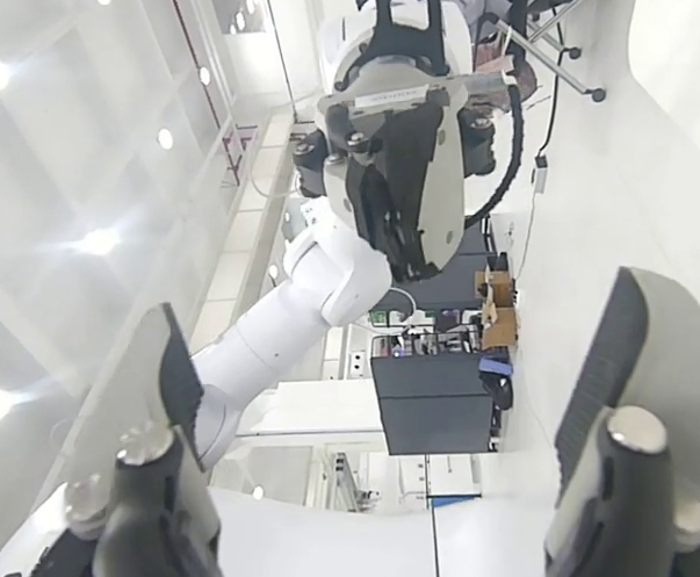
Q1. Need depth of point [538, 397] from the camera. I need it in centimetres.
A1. Approx. 407.5 centimetres.

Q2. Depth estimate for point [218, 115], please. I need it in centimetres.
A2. Approx. 693.5 centimetres.

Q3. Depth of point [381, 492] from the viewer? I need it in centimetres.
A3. Approx. 595.7 centimetres.

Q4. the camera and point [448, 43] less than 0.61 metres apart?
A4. Yep.

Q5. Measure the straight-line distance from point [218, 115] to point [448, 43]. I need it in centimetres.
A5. Approx. 719.0 centimetres.

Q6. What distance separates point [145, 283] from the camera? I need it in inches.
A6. Approx. 222.2 inches.

